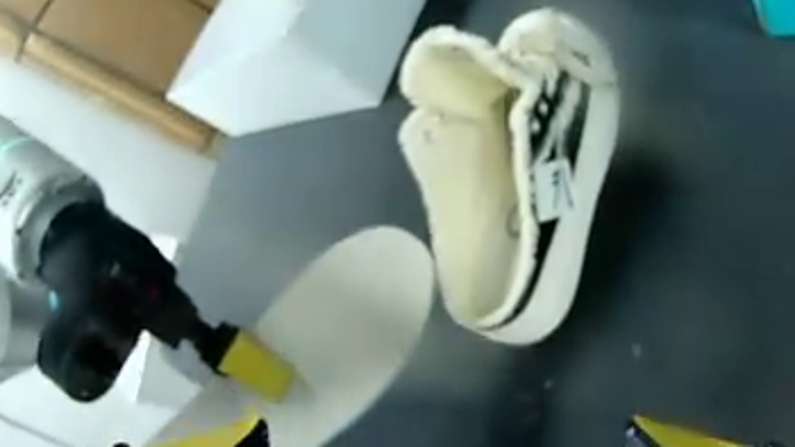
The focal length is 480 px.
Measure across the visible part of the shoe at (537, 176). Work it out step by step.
Physical span ≈ 13.0 cm
Endpoints: (414, 176), (605, 176)
Span in the image = 605 − 414 = 191 px
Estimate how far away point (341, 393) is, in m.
0.251
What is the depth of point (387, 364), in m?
0.259
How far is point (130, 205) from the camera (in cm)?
127.8
